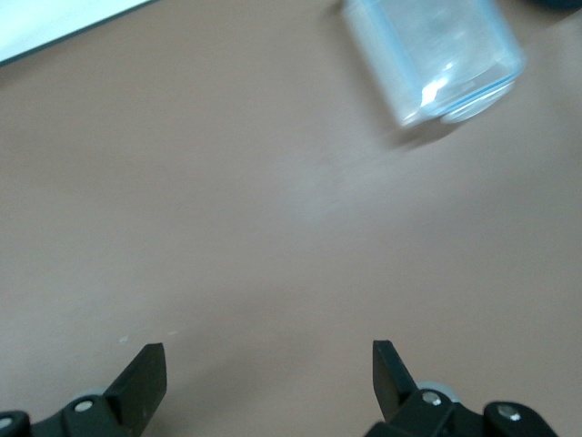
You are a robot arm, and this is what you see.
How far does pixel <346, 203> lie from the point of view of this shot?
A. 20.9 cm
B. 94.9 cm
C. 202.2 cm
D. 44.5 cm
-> D
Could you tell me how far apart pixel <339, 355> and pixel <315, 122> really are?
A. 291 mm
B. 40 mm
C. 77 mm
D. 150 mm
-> A
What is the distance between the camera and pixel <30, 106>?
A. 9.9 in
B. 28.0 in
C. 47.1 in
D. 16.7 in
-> D
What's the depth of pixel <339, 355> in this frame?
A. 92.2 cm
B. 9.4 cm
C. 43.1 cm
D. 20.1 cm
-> C
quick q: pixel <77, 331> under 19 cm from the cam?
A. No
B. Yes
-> A
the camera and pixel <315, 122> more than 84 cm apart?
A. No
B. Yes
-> A
